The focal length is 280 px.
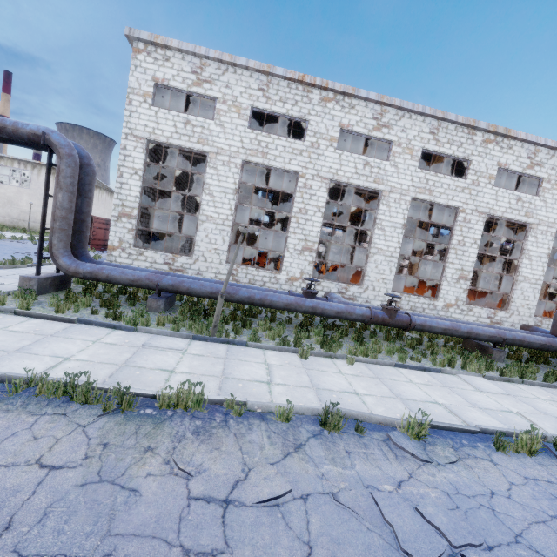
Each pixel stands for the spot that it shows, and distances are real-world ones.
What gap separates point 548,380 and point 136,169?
18.2 m

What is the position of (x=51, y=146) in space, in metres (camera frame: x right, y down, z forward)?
(-7.14, -4.15, 8.77)

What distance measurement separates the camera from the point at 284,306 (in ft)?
33.0

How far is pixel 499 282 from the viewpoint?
5650cm

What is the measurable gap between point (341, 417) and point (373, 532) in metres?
1.64

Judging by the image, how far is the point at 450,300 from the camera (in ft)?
51.3

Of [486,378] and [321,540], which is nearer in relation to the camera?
[321,540]

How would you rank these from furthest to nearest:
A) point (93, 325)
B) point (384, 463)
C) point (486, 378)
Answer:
point (486, 378) > point (93, 325) > point (384, 463)

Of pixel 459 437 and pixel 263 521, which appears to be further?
pixel 459 437

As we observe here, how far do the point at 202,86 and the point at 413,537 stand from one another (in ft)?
53.4

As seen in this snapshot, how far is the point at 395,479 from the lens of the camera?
12.5 feet

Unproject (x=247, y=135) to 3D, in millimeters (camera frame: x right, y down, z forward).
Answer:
(-1499, -6948, 13516)

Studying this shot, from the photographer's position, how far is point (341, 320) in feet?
43.9

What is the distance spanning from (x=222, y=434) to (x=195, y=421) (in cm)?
50

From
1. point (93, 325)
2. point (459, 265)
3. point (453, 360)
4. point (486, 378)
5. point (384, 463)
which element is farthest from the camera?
point (459, 265)

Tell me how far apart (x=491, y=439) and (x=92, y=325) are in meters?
9.38

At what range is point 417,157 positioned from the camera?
14547 millimetres

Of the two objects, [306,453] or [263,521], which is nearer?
[263,521]

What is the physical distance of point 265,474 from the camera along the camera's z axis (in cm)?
341

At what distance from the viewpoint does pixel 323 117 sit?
45.3ft

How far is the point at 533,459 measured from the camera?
16.0 ft

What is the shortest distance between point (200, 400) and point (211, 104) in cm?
1850

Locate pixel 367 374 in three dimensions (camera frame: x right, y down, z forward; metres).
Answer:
(2.38, 2.57, 7.44)
